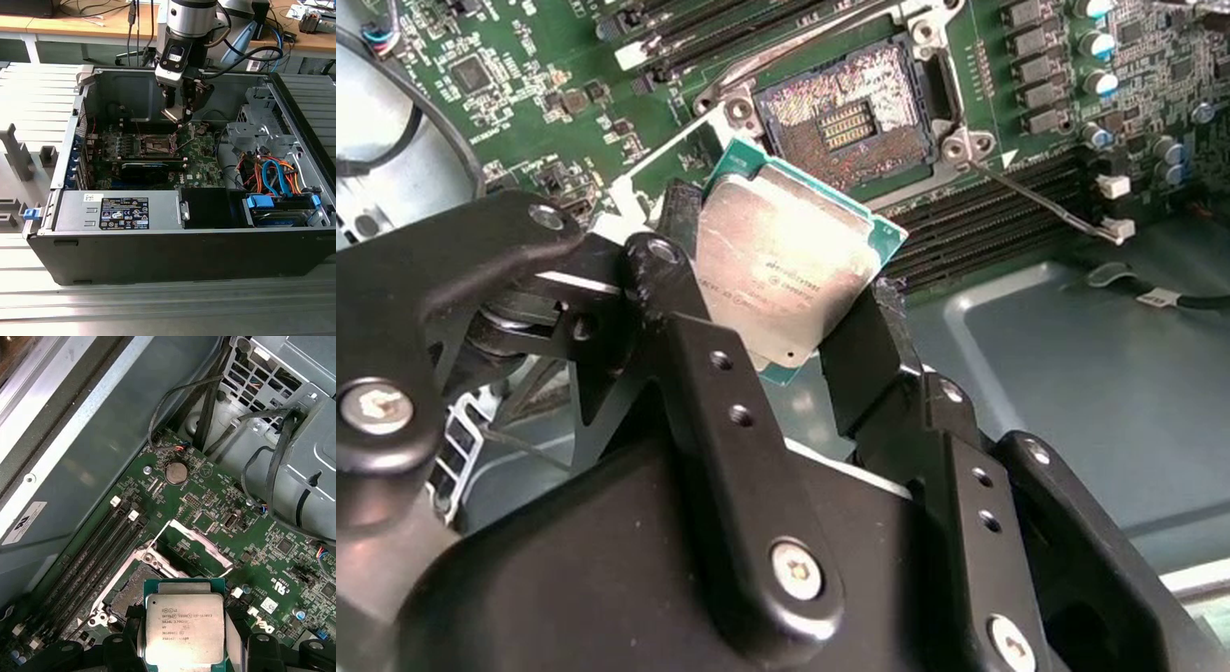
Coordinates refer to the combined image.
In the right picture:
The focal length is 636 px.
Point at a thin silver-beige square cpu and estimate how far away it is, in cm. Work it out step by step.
Position in the image: (789, 259)
Opposite edges: (696, 223), (848, 311)
Span in the image = sqrt((848 - 696)**2 + (311 - 223)**2) = 176 px
Actual span ~ 4.0 cm
Distance = focal length * actual span / span in the image = 636 * 4.0 / 176 = 14.5 cm
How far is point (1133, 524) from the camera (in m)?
0.180
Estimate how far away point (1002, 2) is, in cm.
22.0
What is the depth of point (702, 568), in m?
0.067
